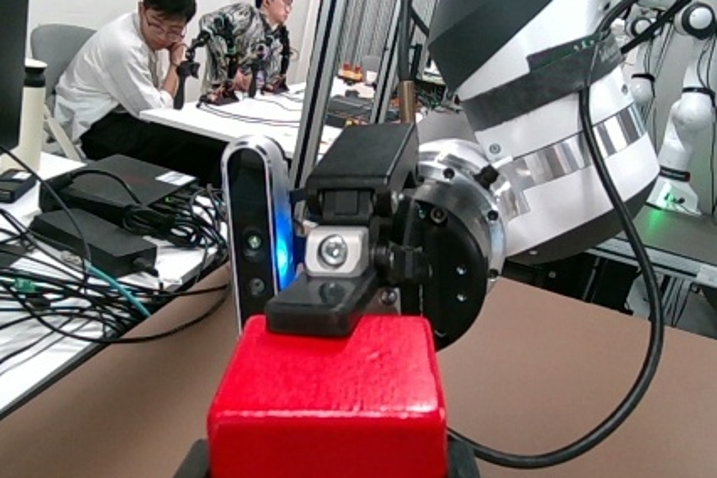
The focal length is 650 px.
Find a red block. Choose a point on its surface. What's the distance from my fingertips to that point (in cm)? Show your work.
Where the fingertips would meet: at (331, 476), depth ≈ 16.4 cm
Red block: at (327, 428), depth ≈ 13.1 cm
Ahead = object depth - fingertip depth = 13.1 - 16.4 = -3.3 cm
Right of the fingertips ≈ 0.1 cm
Down from the fingertips ≈ -2.2 cm
Total distance = √(ahead² + right² + down²) = √((-3.3)² + 0.1² + (-2.2)²) = 4.0 cm
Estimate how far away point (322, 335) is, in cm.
16.4
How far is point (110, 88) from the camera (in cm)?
261.9
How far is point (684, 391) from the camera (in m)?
1.009
